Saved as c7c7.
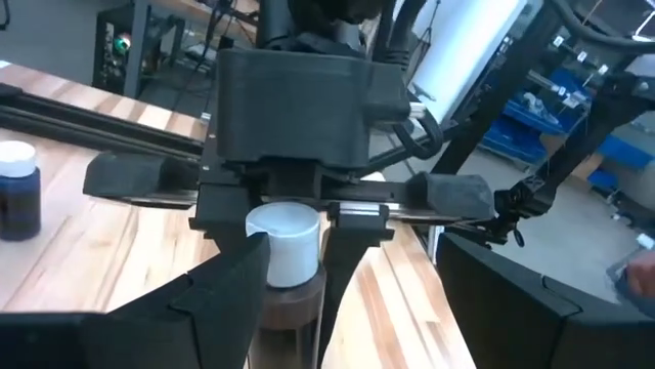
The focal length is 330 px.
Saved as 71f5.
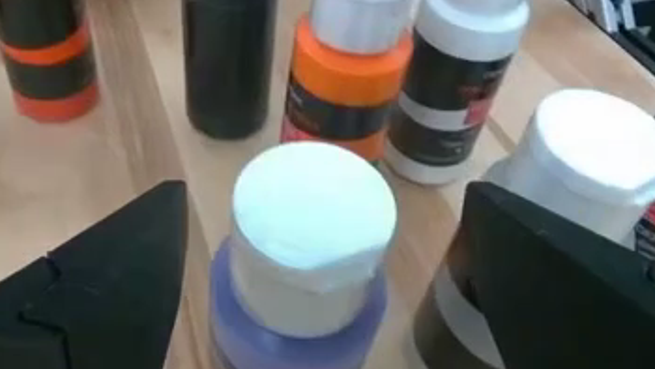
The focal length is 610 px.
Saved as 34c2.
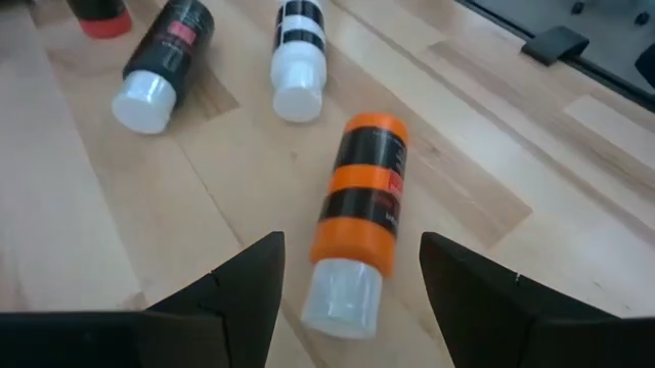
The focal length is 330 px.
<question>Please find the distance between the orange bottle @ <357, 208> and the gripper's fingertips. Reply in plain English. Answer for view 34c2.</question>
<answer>2.1 cm away.</answer>
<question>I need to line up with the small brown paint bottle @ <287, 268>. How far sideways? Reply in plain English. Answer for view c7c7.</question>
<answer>Estimate: 2.5 cm left.</answer>
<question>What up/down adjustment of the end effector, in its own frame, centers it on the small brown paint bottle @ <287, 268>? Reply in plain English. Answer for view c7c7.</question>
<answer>A correction of 0.9 cm down.</answer>
